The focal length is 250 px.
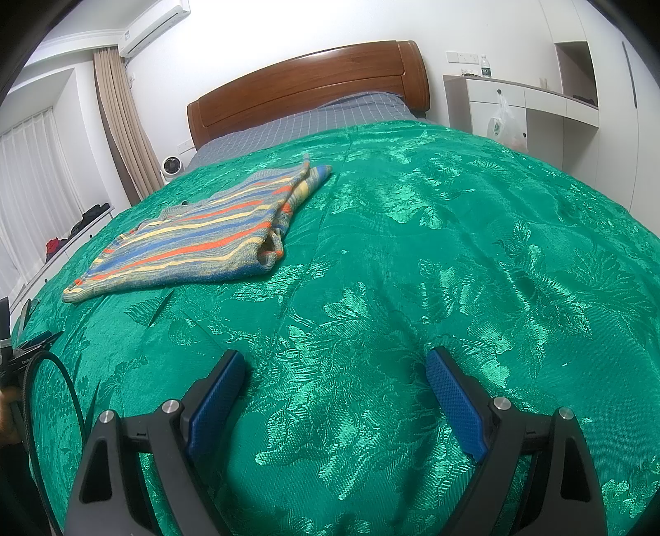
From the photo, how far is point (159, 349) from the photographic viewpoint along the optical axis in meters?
0.125

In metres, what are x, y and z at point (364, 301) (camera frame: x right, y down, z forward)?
(0.015, 0.009, 0.125)

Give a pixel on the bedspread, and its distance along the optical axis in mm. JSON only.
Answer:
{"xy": [453, 247], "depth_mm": 143}

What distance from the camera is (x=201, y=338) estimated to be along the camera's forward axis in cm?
12.8

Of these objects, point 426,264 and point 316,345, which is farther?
point 426,264

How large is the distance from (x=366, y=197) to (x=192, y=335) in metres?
0.183

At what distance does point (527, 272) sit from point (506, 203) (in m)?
0.080

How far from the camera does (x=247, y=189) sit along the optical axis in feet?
1.059

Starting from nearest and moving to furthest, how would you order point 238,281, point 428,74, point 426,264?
1. point 426,264
2. point 238,281
3. point 428,74

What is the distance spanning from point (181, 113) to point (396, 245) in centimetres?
248.2

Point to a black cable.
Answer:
(28, 391)

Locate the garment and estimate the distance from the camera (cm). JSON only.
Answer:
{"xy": [198, 239], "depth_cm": 21.8}

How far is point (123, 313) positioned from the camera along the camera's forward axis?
0.166 meters

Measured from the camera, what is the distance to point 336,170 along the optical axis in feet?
1.077

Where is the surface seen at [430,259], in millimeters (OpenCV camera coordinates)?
(56, -14, 140)

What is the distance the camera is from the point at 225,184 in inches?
18.59

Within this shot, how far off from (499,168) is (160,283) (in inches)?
14.03

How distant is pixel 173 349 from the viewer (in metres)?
0.124

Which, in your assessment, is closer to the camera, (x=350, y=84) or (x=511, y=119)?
(x=511, y=119)

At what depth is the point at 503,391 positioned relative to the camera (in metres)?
0.074
